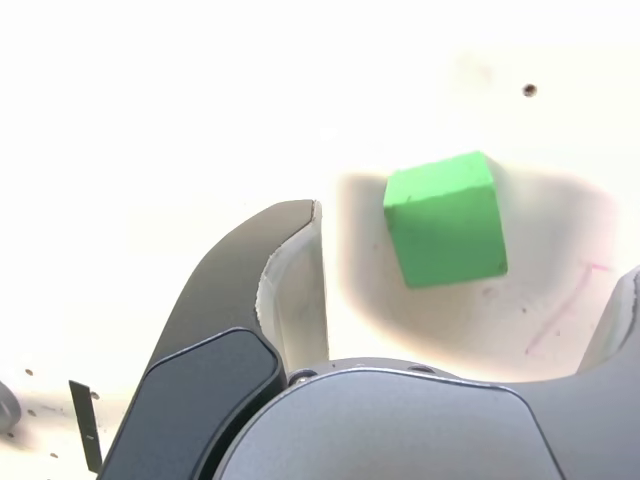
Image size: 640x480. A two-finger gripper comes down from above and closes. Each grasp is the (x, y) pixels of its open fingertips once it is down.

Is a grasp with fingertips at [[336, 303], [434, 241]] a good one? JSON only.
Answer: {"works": false, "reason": "finger_hits_object"}

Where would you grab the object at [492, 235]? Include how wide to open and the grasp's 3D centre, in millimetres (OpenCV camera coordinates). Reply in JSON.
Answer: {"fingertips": [[375, 223], [521, 192]], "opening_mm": 62, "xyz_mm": [56, -14, 171]}

